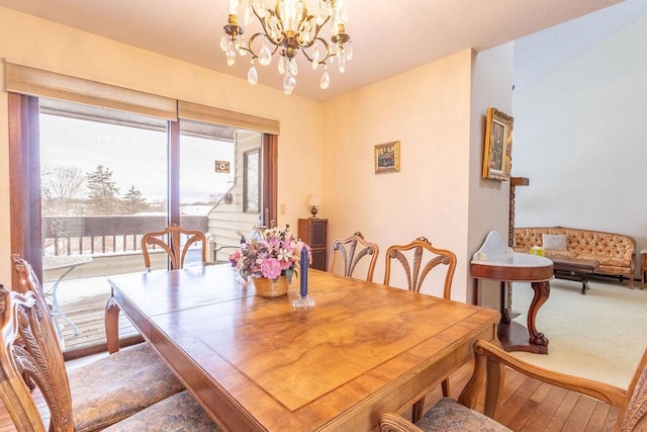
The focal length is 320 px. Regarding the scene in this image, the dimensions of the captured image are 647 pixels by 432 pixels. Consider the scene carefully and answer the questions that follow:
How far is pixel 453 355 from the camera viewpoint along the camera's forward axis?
3.60 ft

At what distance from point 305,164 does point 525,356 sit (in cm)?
297

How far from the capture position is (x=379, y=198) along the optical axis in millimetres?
3488

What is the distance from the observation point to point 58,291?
8.61 feet

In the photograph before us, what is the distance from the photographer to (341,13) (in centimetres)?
164

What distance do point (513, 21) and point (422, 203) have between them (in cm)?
156

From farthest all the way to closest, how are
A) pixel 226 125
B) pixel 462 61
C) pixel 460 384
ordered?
1. pixel 226 125
2. pixel 462 61
3. pixel 460 384

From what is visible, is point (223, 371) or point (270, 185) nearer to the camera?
point (223, 371)

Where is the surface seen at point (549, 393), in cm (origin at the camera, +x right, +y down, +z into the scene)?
(149, 117, 208)

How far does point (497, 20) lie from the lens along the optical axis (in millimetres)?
2252

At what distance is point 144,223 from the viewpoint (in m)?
2.97

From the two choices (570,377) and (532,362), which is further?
(532,362)

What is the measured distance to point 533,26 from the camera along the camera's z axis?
7.68ft

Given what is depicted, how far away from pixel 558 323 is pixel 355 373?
3521 mm

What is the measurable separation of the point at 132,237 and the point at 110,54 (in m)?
1.57

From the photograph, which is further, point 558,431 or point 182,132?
point 182,132

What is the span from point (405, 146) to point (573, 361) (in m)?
2.29

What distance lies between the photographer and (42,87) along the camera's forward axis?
231 centimetres

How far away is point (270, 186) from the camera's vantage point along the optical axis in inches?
146

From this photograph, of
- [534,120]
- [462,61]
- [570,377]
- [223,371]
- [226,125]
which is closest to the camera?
[223,371]

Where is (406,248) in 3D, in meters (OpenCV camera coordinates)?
(0.52, 0.20, 1.98)

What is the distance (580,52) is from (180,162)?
22.3ft

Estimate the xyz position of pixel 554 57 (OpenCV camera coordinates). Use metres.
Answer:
(3.92, -2.69, 5.35)
